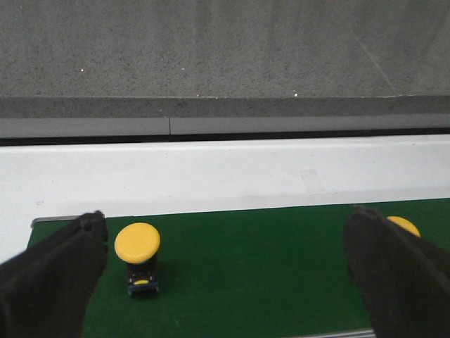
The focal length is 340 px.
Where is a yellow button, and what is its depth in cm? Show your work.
Position in the image: (136, 244)
Edge pixels: (114, 243), (159, 243)
Span in the image = 159 - 114 = 45 px
Actual span ≈ 3.8 cm
Distance from the camera = focal length · actual span / span in the image = 340 · 3.8 / 45 = 28.7 cm
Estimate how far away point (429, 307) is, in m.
0.068
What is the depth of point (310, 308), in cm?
34.2
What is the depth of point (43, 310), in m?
0.071
